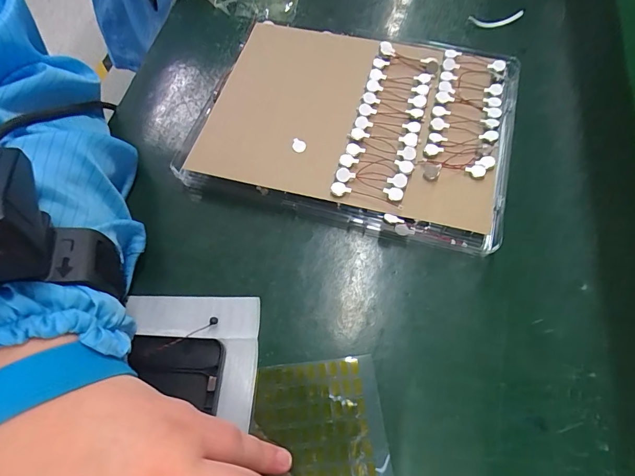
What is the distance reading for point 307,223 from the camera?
0.261 m

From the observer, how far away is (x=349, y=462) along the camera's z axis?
195 mm

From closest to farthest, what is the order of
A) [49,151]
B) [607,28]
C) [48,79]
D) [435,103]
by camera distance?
[49,151], [48,79], [435,103], [607,28]

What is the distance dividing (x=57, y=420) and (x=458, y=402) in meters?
0.183

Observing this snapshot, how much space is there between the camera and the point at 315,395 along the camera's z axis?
20.9 centimetres

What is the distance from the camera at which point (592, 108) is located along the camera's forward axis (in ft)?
0.926

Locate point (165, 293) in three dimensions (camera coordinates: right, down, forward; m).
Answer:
(-0.093, 0.034, 0.237)

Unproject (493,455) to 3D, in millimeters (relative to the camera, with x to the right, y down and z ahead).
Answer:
(88, 109, 194)

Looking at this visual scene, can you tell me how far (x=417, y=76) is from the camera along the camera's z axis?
0.285 meters

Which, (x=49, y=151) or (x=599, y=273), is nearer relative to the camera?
(x=49, y=151)

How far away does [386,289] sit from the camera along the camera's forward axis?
0.236 m

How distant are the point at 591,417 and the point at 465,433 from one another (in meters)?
0.064

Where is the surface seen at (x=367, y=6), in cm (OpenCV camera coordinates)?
(4.5, -20.8, 34.8)

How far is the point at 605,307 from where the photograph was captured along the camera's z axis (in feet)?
0.723

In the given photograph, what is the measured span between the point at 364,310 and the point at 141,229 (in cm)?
14.5

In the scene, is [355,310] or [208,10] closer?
[355,310]

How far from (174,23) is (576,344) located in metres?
0.411

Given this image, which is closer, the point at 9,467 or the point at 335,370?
the point at 9,467

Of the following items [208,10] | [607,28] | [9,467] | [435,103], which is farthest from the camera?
[208,10]

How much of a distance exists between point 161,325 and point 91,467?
9.9 centimetres

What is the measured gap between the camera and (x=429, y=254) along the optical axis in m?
0.244

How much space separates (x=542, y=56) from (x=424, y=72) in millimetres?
97

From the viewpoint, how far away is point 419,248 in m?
0.246
